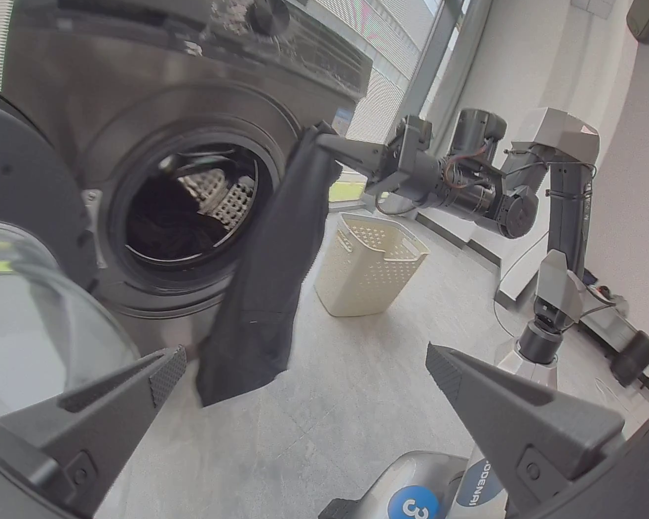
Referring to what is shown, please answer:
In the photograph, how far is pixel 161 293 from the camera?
0.42 meters

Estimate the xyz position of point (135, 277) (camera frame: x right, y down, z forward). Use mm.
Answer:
(-306, 39, 359)

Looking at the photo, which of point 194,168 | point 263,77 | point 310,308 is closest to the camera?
point 263,77

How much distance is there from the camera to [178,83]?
0.23 m

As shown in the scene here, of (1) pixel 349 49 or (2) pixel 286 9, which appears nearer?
(2) pixel 286 9

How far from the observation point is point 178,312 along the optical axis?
0.48 metres

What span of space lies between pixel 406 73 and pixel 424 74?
177 millimetres

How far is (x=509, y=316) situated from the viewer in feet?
5.43

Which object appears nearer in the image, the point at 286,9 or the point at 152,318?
the point at 286,9

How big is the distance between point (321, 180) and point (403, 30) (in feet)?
6.03

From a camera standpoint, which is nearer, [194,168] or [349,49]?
[349,49]

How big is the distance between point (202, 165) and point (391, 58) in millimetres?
1536

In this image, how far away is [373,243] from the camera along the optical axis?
1222mm

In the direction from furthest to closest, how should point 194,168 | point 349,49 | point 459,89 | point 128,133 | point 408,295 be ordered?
1. point 459,89
2. point 408,295
3. point 194,168
4. point 349,49
5. point 128,133

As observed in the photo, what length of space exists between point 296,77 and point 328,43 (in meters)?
0.10

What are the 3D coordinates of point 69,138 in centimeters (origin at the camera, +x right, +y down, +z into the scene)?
(-27.0, -12.0, 17.4)

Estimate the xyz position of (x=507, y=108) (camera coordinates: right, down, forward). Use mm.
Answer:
(1515, -1152, 1615)

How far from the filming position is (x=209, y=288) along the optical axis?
51.4cm

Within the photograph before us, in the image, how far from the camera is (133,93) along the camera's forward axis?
0.20 m

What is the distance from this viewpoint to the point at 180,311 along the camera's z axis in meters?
0.49

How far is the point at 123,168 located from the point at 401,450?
934mm

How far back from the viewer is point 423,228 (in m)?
2.53

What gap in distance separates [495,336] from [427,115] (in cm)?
174.3
